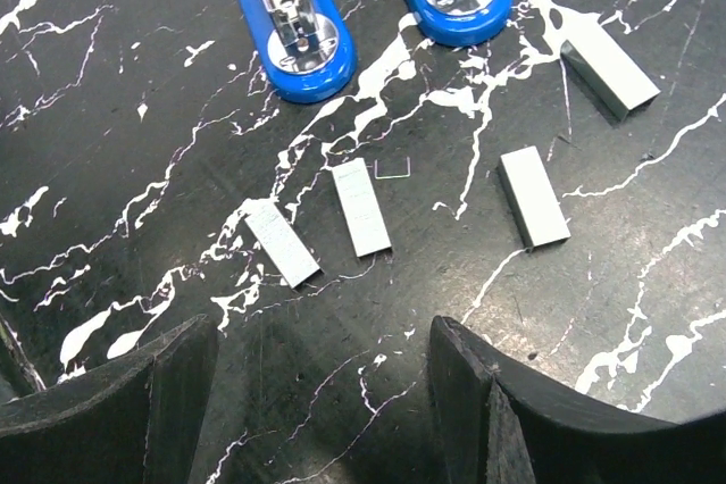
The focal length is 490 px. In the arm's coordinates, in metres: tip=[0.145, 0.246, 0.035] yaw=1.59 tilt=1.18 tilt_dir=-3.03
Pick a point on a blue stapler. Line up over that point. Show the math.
Blue stapler: at (300, 33)
Going straight down, the gripper lands at: (336, 338)
Gap right in the picture ≈ -0.008 m
Gap up in the picture ≈ 0.108 m
Picture right, in the arm's axes = (cos(yaw), sin(yaw)) = (cos(1.59), sin(1.59)) = (-0.019, 1.000)
Picture up, in the arm's axes = (-sin(yaw), cos(yaw)) = (-1.000, -0.019)
Move = gap right × picture right + gap up × picture up = -0.008 × (-0.019, 1.000) + 0.108 × (-1.000, -0.019) = (-0.108, -0.010) m
New position = tip + move = (0.145, 0.246) + (-0.108, -0.010) = (0.037, 0.236) m
Distance to move = √((-0.108)² + (-0.010)²) = 0.108 m
Already lined up (within 0.02 m)? 0.108 ≥ 0.02, so no
